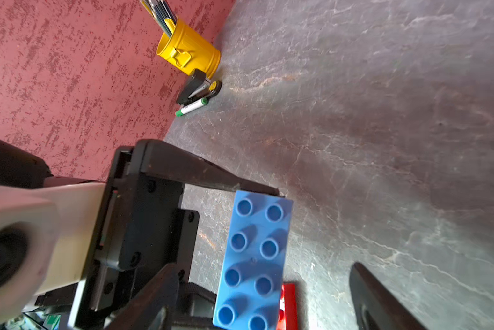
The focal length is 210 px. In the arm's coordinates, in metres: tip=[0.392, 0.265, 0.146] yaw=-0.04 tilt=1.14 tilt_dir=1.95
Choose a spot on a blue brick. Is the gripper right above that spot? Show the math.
Blue brick: pixel (255, 258)
Spot straight below the gripper: (279, 278)
Error right in the picture ≈ -0.009 m
Error up in the picture ≈ 0.008 m
Picture right, in the arm's axes = (cos(yaw), sin(yaw)) = (cos(-0.04), sin(-0.04)) = (0.999, -0.040)
Picture up, in the arm's axes = (-sin(yaw), cos(yaw)) = (0.040, 0.999)
Move = error right × picture right + error up × picture up = -0.009 × (0.999, -0.040) + 0.008 × (0.040, 0.999) = (-0.009, 0.008) m
Goal = tip + move = (0.392, 0.265) + (-0.009, 0.008) = (0.383, 0.273) m
Length of the move = √((-0.009)² + 0.008²) = 0.012 m
Lined up (within 0.02 m)? 0.012 < 0.02, so yes
